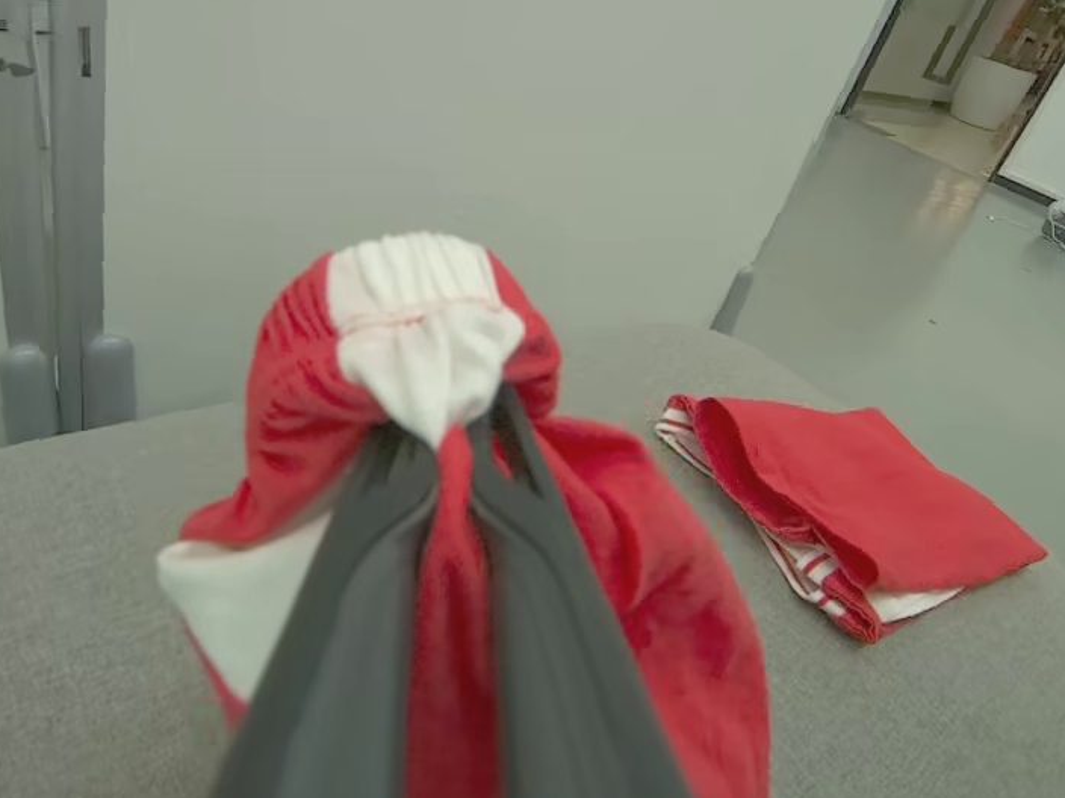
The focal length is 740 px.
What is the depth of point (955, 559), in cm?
41.3
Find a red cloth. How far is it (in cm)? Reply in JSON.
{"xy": [309, 410], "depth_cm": 9.4}
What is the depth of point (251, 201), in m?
0.654
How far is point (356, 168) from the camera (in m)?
0.692
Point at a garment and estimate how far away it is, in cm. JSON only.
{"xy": [887, 534], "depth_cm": 40.3}
